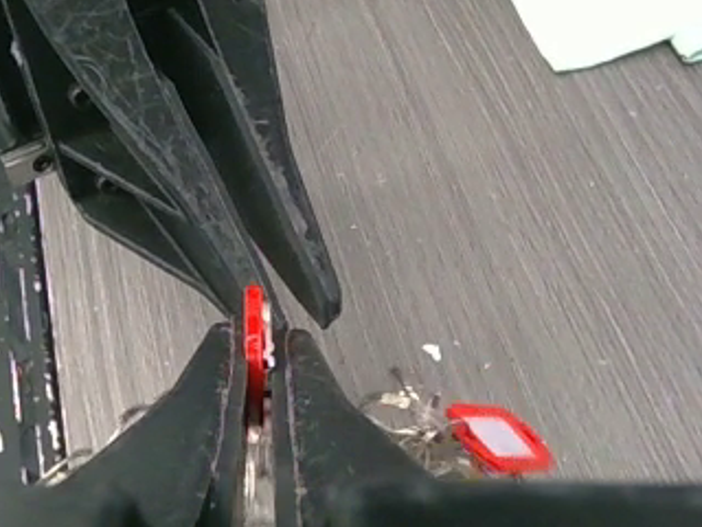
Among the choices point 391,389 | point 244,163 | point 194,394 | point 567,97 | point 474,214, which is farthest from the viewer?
point 567,97

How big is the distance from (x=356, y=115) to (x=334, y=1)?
0.092m

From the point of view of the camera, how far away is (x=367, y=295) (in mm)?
456

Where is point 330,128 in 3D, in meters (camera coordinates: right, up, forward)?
(-0.013, 0.079, 0.506)

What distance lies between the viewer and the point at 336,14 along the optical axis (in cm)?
54.5

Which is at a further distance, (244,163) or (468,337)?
(468,337)

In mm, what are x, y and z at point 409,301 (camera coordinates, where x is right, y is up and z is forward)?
(29, -20, 453)

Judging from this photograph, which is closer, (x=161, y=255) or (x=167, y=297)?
(x=161, y=255)

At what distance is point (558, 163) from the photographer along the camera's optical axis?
1.597ft

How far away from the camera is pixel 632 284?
0.452 meters

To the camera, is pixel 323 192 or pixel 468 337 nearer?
pixel 468 337

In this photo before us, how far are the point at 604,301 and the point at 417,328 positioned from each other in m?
0.095

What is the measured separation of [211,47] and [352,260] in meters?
0.273

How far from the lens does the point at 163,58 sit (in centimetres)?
22.6

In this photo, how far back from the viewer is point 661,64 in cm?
51.4

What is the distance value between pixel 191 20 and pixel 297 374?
117mm

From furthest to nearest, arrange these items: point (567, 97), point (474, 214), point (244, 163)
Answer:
point (567, 97) > point (474, 214) > point (244, 163)

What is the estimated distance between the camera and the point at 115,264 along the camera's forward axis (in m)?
0.470

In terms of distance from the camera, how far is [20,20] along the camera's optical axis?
0.624 feet

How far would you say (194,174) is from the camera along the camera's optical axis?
193 millimetres

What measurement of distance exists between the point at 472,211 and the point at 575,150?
0.230ft

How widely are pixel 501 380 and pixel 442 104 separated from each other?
0.559 ft

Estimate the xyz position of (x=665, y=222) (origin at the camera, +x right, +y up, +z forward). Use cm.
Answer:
(16.4, 2.2, 46.7)
